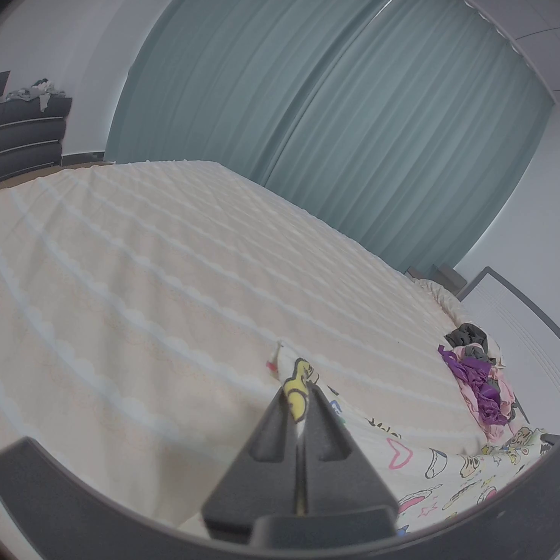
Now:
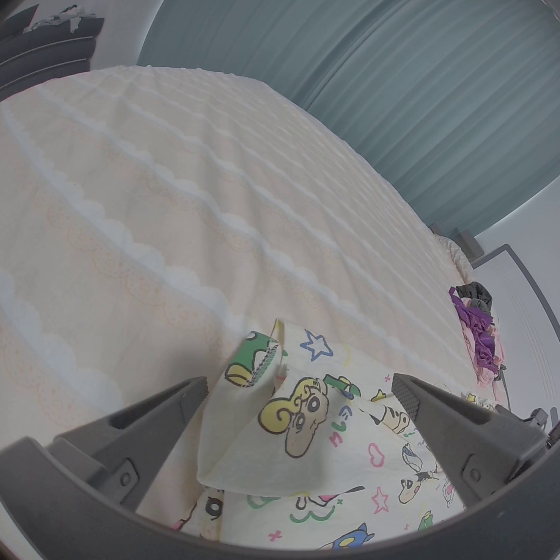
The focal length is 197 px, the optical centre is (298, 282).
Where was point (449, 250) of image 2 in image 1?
[431, 292]
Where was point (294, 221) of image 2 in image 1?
[213, 377]
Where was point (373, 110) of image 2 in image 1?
[329, 173]
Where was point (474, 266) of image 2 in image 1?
[461, 298]
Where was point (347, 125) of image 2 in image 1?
[306, 192]
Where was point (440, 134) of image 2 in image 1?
[397, 180]
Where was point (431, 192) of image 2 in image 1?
[401, 237]
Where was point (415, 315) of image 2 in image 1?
[391, 425]
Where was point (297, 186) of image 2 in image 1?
[226, 312]
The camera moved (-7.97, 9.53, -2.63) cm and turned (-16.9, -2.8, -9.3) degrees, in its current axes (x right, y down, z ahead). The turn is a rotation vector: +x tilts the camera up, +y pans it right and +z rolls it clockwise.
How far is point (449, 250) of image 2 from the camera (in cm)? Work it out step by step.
In image 1: (431, 292)
Lens distortion: too large to triangulate
Depth by eye ≈ 112.2 cm
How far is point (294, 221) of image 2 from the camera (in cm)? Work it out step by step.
In image 1: (213, 377)
Lens distortion: too large to triangulate
Depth by eye ≈ 22.2 cm
